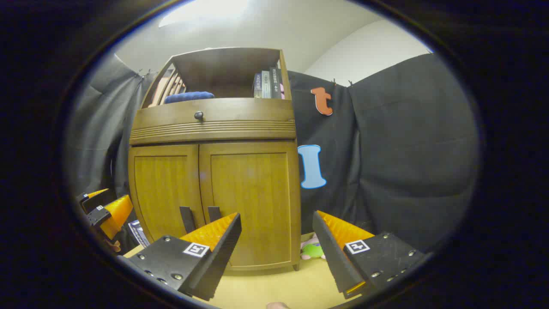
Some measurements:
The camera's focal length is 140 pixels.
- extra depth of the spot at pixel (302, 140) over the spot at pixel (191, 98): 51.1 centimetres.
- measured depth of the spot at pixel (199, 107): 34.3 centimetres.
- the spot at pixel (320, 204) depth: 82.9 centimetres.
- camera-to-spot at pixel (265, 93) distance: 52.7 centimetres.
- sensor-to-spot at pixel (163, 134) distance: 29.6 centimetres.
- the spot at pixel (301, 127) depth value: 87.5 centimetres.
